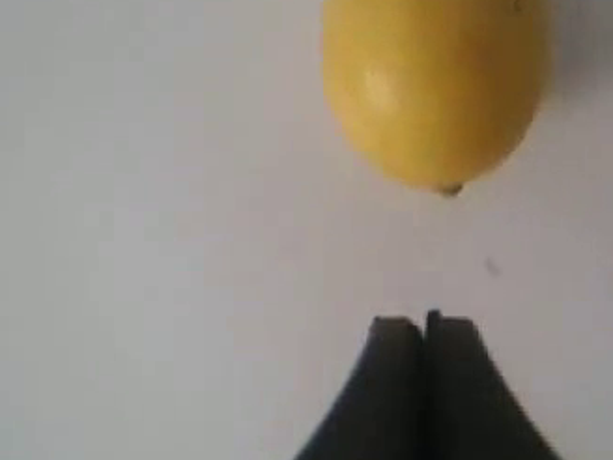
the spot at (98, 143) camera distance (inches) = 11
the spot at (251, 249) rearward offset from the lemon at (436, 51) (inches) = 3
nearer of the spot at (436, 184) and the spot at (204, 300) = spot at (436, 184)
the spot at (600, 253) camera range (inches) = 10
